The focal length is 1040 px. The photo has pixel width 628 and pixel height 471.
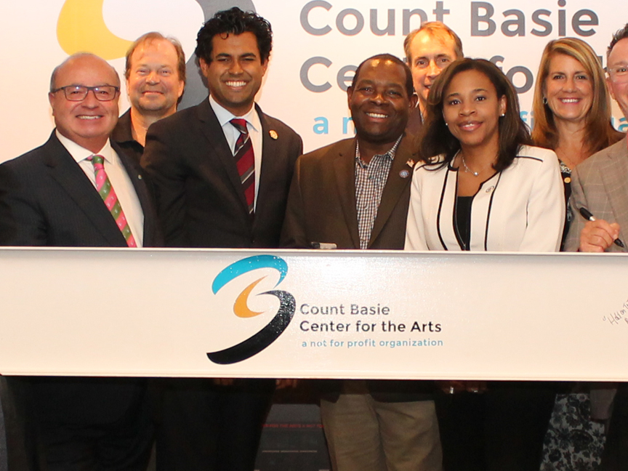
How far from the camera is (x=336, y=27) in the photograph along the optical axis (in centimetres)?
487

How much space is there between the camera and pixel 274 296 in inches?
104

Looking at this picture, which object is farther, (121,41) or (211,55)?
(121,41)

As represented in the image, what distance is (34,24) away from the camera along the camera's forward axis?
15.9ft

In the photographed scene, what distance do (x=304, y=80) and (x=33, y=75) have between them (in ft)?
4.19

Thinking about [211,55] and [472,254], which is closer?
[472,254]

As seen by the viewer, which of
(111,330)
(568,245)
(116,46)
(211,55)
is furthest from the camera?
(116,46)

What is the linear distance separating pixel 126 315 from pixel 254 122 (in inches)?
55.2

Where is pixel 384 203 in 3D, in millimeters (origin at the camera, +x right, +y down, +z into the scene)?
(224, -104, 3357)

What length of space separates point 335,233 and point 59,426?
1.09 metres

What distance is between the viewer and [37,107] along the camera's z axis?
4889 millimetres

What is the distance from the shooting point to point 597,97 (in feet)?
11.7

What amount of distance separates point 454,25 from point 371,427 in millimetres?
2170

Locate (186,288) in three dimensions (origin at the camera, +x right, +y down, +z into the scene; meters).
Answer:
(-0.32, 0.13, 2.62)

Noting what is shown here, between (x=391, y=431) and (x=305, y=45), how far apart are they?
213 cm

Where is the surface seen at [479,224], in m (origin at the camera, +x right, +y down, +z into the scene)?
(0.50, -0.03, 3.17)

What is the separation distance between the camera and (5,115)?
488cm

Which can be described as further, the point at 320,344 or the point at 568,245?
the point at 568,245

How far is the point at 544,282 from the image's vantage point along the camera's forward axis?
2612 mm

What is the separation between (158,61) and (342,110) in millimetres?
926

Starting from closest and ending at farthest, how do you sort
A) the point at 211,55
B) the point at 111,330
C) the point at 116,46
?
the point at 111,330 < the point at 211,55 < the point at 116,46

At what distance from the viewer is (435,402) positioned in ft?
11.2

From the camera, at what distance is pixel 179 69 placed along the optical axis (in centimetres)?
463
